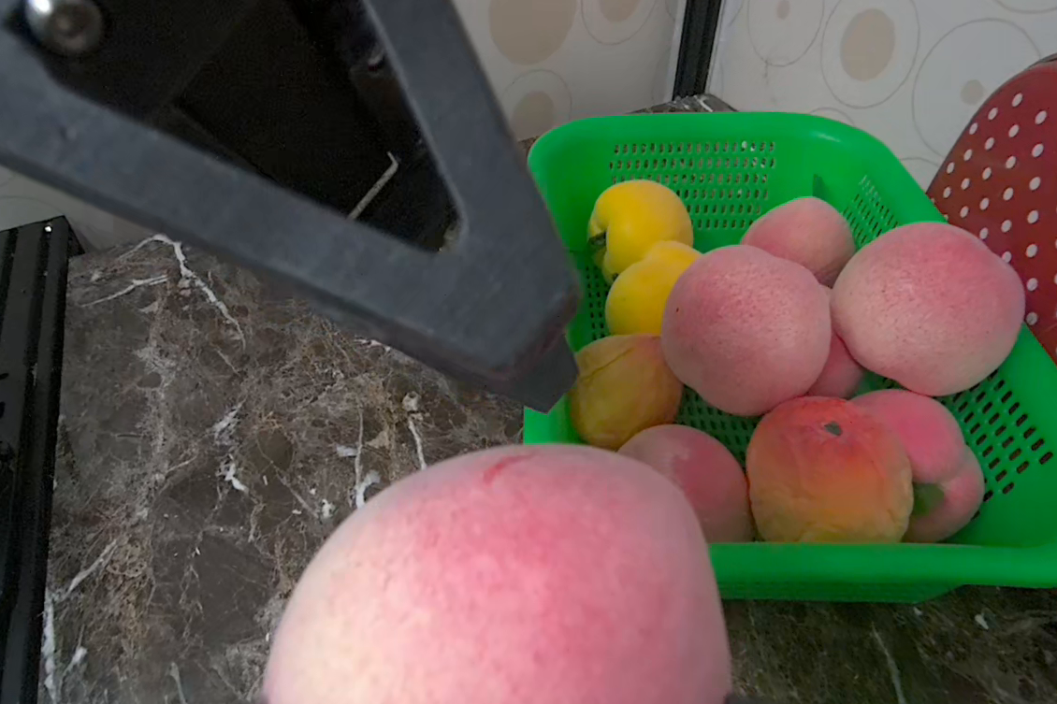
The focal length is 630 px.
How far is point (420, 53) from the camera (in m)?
0.075
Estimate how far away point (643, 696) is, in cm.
8.1
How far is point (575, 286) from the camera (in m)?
0.078
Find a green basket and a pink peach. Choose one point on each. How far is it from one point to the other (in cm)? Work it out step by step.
Green basket: pixel (1054, 527), depth: about 27.6 cm
Pink peach: pixel (748, 321), depth: about 30.1 cm
Gap in the image plane: about 15.2 cm
Depth gap = 30.1 - 27.6 = 2.5 cm
Straight-line distance = sqrt(gap in the image plane^2 + depth gap^2) = sqrt(15.2^2 + 2.5^2) = 15.4 cm
